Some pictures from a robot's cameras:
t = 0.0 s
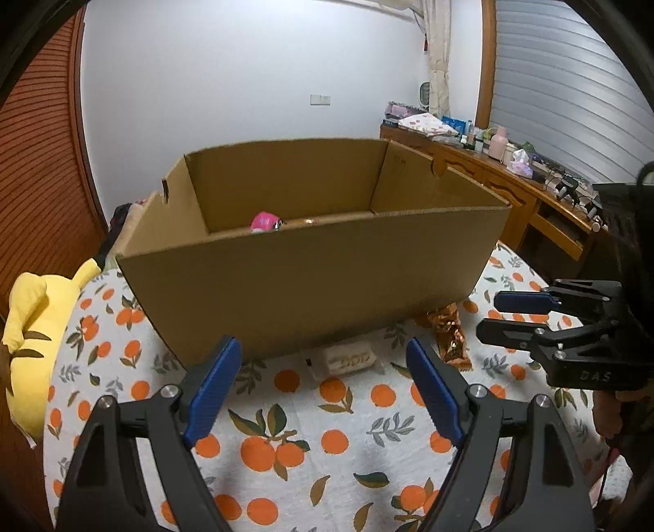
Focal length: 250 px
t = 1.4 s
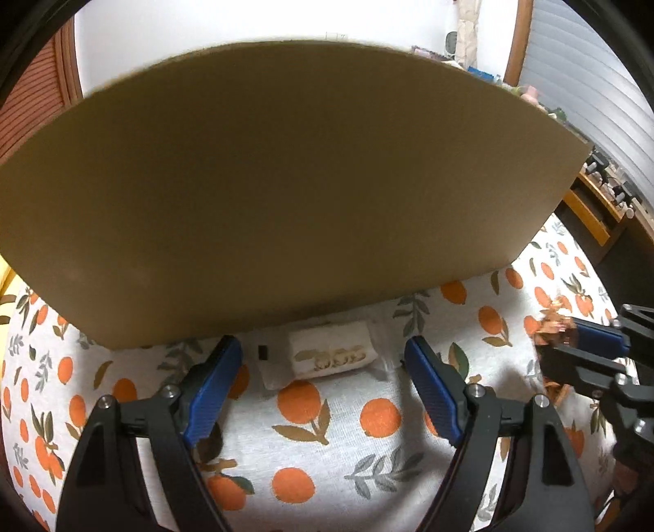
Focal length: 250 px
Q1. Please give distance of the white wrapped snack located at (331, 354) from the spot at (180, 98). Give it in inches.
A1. 4 inches

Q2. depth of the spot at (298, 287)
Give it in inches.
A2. 4 inches

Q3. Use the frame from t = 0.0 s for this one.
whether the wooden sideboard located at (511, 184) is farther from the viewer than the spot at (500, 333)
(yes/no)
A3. yes

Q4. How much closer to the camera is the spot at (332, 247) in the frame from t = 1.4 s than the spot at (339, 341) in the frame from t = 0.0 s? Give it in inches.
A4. 5 inches

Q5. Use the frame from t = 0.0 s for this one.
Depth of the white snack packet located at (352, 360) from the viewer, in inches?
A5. 7 inches

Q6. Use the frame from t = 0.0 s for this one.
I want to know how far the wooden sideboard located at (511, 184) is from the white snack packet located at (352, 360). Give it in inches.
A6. 54 inches

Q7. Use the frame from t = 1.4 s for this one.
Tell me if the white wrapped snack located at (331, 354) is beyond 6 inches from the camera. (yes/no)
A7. no

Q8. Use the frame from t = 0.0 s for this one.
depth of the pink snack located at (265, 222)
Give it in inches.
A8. 12 inches

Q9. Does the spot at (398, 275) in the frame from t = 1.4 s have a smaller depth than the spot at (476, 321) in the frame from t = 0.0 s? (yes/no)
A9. yes

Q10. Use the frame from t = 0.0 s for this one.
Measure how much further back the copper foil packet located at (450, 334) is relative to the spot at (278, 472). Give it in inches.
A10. 3 inches

